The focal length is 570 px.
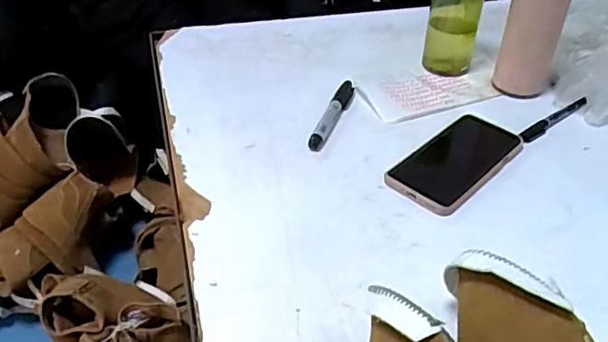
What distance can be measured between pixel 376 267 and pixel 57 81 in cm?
126.4

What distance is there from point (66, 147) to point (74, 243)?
297 millimetres

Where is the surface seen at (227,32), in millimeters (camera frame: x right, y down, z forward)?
(-115, -209, 861)

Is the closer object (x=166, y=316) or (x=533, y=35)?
(x=533, y=35)

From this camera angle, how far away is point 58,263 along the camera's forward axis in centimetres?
129.3

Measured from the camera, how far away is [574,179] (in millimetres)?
604

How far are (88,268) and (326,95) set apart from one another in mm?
880

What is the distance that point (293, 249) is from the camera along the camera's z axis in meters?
0.507

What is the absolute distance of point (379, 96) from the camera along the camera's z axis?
0.726 m

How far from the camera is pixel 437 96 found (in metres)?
0.732

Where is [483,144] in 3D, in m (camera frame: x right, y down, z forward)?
(0.233, -0.035, 0.736)

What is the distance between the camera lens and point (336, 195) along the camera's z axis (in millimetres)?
566

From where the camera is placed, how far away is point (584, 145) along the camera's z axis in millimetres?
656

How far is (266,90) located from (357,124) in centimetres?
13.0

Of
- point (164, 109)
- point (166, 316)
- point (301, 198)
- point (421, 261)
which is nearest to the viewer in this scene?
point (421, 261)

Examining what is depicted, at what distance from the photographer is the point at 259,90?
71.8 cm

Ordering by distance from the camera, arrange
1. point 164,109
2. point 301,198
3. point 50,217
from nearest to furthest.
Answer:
point 301,198 → point 164,109 → point 50,217

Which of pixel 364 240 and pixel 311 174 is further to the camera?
pixel 311 174

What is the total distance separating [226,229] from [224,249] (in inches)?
1.03

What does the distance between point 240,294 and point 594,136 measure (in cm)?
47.5

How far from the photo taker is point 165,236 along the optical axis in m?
1.371

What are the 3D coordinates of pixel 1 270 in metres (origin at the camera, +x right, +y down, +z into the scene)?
(-0.648, 0.213, 1.241)

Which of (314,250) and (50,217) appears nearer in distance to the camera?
(314,250)
